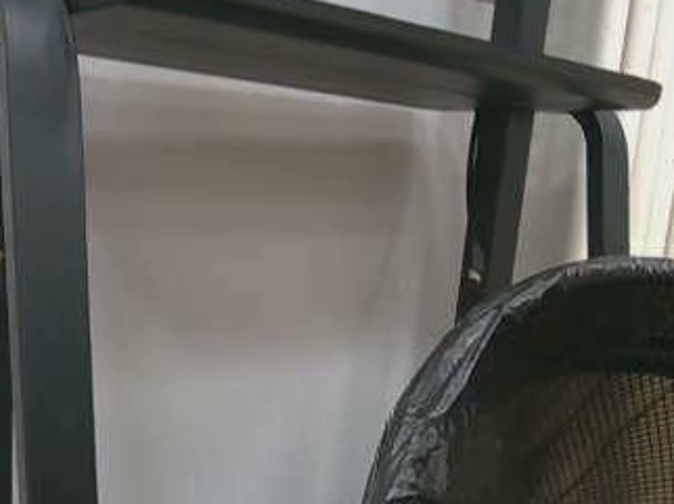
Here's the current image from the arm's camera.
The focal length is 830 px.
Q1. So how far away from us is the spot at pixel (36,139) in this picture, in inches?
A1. 17.8 inches

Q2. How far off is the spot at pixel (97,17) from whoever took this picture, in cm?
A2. 48.8 centimetres

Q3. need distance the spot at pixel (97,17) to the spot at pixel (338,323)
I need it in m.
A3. 0.501 metres

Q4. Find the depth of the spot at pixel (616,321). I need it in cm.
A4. 26.2 centimetres

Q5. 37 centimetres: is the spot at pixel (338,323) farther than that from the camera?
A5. yes

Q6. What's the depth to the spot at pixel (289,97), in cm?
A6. 84.6 centimetres

